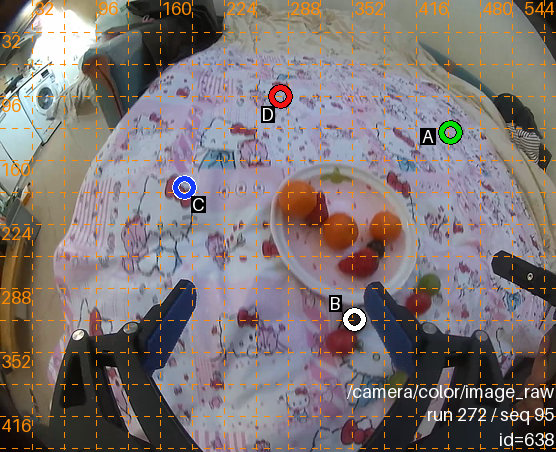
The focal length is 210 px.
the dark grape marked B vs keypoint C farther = keypoint C
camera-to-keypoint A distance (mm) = 435
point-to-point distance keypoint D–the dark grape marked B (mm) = 433
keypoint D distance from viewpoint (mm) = 404
